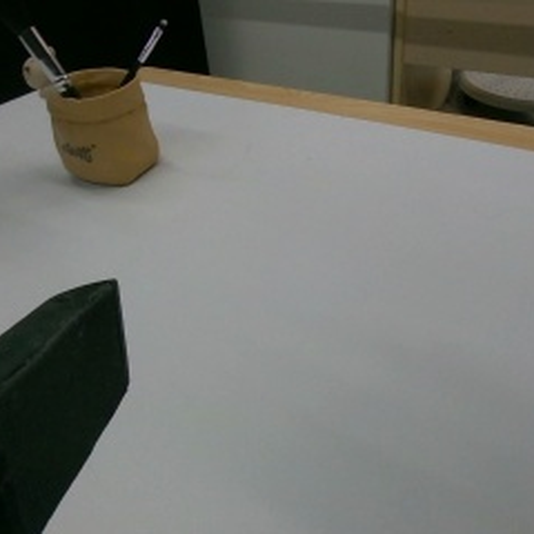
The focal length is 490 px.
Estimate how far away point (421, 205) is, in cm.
35.8
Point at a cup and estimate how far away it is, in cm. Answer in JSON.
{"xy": [103, 132], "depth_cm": 37.9}
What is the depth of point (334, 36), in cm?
150.4
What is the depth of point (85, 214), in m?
0.379
